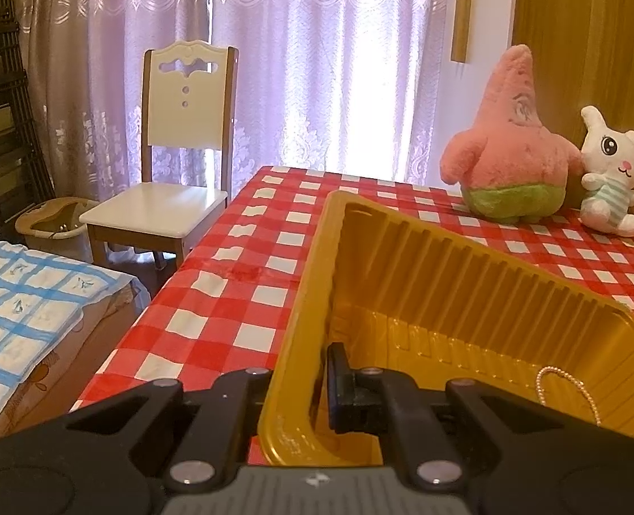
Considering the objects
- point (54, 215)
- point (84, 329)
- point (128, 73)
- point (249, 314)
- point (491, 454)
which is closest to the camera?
point (491, 454)

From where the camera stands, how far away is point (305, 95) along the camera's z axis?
1410 mm

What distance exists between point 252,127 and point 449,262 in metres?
1.33

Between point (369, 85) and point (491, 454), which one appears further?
point (369, 85)

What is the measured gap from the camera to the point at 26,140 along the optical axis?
164.7 centimetres

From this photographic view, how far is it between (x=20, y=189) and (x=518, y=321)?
6.952 ft

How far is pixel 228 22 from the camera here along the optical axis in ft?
4.31

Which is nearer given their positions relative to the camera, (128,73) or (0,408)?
(0,408)

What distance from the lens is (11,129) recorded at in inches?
61.49

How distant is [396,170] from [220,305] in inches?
50.05

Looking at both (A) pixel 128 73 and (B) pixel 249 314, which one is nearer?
(B) pixel 249 314

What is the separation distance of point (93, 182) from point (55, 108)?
1.320ft

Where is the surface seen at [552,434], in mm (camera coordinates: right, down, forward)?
(42, 32, 62)

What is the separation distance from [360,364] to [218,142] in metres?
1.33

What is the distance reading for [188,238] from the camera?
1.24m

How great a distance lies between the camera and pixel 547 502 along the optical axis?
0.04 m

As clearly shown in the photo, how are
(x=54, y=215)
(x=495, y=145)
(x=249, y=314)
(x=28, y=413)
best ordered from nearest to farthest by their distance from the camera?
(x=249, y=314) < (x=495, y=145) < (x=28, y=413) < (x=54, y=215)

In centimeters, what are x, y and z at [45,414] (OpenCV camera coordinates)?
(-48.6, 28.4, 60.4)

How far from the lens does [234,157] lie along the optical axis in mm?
1530

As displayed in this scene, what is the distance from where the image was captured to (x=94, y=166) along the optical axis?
1.67m

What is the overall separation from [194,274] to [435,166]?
118.8 centimetres

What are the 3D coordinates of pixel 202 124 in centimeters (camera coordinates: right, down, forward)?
(-40.4, -46.9, 140.9)

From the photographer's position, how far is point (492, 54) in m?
0.64
